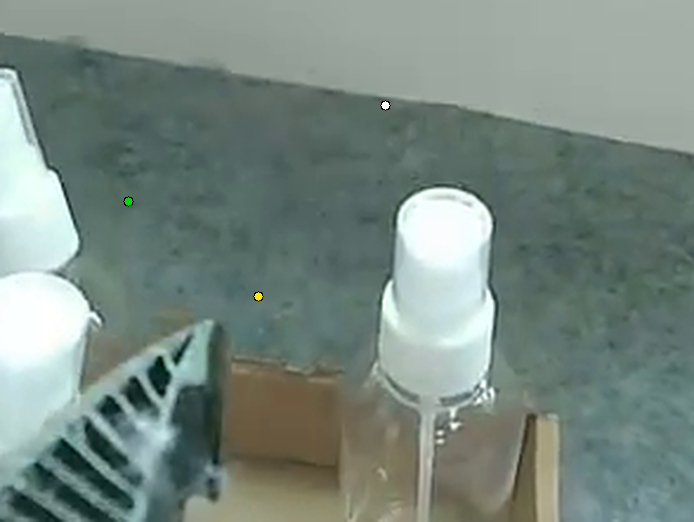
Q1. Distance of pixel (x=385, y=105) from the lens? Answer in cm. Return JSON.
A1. {"estimate_cm": 43.5}

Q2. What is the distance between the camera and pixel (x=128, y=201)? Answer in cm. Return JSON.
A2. {"estimate_cm": 39.5}

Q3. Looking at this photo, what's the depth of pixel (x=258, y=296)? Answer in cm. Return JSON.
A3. {"estimate_cm": 36.4}

